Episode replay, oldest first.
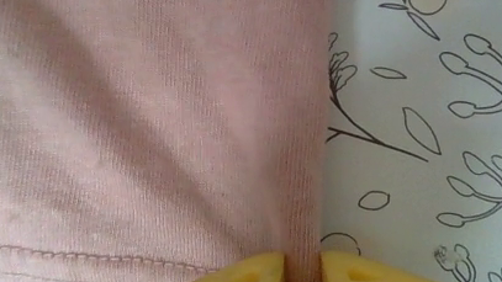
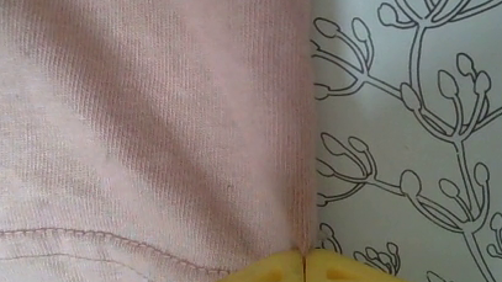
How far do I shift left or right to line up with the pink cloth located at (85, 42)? The side offset from the fingertips to the pink cloth located at (85, 42) works out to 0.044 metres to the left.
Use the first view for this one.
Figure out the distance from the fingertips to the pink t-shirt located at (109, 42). The gap between the jaw tips and the pink t-shirt located at (109, 42) is about 0.060 metres.
